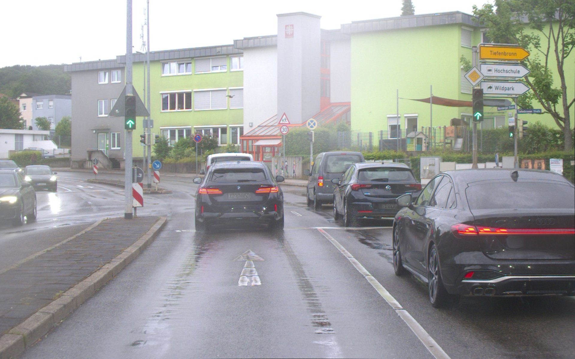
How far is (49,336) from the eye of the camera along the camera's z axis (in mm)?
8668

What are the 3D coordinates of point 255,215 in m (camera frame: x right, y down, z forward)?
(-0.61, 0.81, 20.89)

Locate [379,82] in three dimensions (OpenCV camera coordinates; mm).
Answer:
(6803, -6747, 74508)

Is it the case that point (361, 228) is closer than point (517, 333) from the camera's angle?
No

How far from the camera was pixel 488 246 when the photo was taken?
31.1 feet

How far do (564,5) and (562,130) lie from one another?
55.5 ft

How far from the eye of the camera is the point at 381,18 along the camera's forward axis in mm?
74385

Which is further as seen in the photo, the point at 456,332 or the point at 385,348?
the point at 456,332

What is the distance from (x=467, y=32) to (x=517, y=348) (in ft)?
207

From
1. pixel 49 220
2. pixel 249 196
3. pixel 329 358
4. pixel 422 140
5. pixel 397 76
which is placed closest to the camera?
pixel 329 358

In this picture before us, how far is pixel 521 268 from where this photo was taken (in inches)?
374

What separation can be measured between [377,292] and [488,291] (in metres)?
2.41

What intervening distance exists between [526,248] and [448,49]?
63.2 metres

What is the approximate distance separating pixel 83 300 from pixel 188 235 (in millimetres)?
10595

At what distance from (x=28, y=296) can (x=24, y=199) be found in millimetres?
16833

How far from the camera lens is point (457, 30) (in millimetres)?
70854

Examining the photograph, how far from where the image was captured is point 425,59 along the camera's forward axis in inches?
2849

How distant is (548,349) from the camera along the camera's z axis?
9382 millimetres

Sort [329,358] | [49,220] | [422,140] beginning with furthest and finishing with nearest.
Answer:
1. [422,140]
2. [49,220]
3. [329,358]

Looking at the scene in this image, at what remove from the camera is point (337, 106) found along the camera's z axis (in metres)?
79.1

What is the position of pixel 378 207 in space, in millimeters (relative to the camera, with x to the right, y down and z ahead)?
(2009, 684, 22147)

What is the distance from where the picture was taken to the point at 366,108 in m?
75.2

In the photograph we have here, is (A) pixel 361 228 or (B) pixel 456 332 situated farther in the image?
(A) pixel 361 228
